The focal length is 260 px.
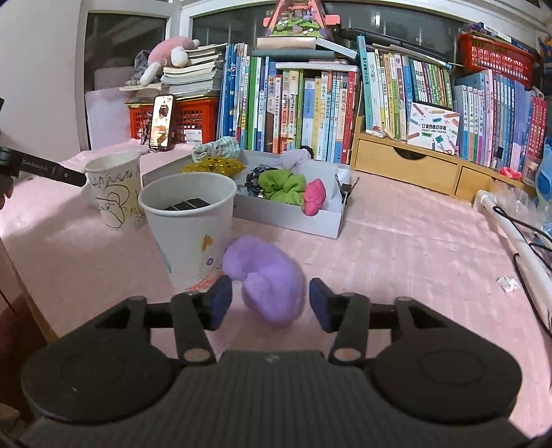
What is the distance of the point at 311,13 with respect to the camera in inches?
19.88

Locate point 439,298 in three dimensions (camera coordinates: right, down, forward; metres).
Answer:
(0.161, 0.076, 0.204)

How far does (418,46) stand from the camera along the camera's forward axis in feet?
1.454

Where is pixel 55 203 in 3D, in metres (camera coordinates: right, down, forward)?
(-0.388, -0.030, 0.334)

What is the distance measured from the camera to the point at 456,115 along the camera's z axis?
407 millimetres

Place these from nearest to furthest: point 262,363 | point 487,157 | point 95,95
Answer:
1. point 262,363
2. point 487,157
3. point 95,95

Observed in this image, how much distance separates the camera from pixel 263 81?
57.5 cm

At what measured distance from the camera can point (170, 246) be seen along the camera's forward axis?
0.167m

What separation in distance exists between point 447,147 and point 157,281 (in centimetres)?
57.1

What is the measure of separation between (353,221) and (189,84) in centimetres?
55.8

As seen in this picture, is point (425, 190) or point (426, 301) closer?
point (426, 301)

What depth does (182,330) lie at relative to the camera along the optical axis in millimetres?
68

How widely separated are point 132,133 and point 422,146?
0.880 m

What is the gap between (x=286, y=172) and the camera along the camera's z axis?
335 mm

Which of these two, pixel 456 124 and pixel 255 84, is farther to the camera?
pixel 255 84

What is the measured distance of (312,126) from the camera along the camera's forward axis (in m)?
0.600

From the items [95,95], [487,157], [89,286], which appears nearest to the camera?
[89,286]

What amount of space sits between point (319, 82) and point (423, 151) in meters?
0.285

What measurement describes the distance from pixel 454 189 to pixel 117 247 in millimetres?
608

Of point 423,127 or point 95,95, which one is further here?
point 95,95

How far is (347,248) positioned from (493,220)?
0.334 metres

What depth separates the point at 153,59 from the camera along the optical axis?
60.9 centimetres

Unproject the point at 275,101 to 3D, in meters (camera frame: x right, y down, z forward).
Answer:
(0.005, -0.296, 0.590)
